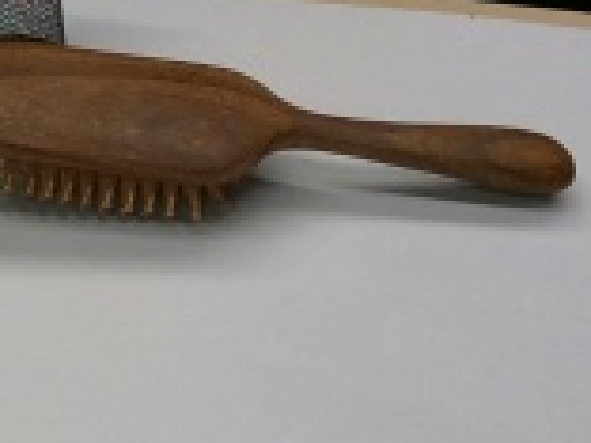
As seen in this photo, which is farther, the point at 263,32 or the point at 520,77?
the point at 263,32

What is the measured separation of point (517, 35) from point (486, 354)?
0.816 ft

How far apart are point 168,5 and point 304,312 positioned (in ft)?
0.952

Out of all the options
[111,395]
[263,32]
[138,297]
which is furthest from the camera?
[263,32]

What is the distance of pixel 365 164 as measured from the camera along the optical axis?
340 mm

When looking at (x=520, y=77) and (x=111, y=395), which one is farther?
(x=520, y=77)

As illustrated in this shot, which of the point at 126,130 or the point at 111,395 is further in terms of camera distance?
the point at 126,130

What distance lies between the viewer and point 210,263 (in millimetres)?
284

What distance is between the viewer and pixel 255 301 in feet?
0.879

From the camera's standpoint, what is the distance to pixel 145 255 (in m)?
0.286

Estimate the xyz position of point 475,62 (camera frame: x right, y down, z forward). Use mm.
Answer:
(87, -79, 422)

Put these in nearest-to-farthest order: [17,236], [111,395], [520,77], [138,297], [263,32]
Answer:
[111,395]
[138,297]
[17,236]
[520,77]
[263,32]

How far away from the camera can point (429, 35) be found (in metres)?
0.449

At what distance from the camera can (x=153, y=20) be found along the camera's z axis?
0.473 meters

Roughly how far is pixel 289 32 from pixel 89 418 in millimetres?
286

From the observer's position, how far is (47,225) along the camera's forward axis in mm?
299

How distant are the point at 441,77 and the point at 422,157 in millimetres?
116

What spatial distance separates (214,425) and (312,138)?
0.119m

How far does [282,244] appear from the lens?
294 mm

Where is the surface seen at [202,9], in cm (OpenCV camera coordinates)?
(-5.6, -12.8, 48.7)

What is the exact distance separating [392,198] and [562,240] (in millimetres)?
60

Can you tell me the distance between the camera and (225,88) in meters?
0.304

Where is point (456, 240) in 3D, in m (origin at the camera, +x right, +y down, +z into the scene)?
(0.054, 0.006, 0.298)
